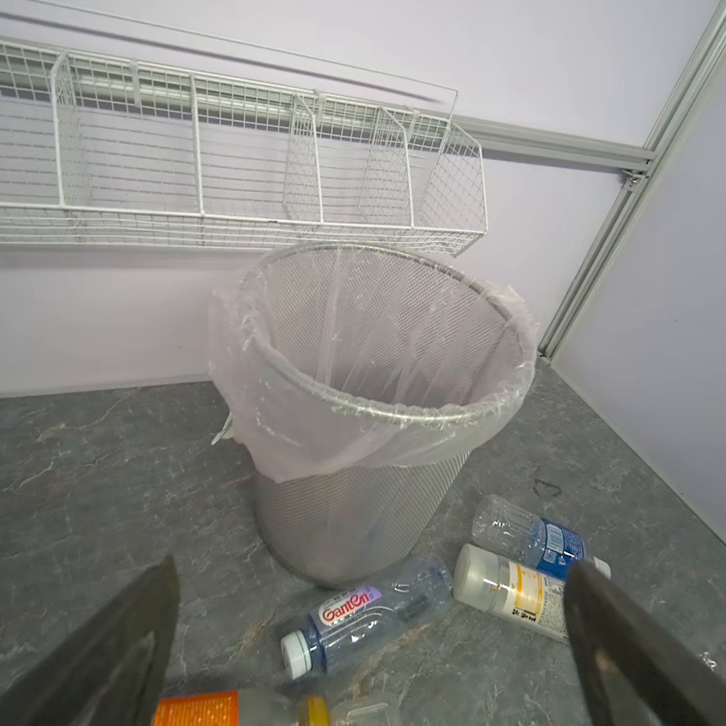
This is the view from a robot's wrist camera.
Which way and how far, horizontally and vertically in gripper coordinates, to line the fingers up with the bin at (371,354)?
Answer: right 0.020 m, then down 0.148 m
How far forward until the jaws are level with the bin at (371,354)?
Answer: 0.418 m
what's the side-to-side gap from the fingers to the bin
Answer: right 0.020 m
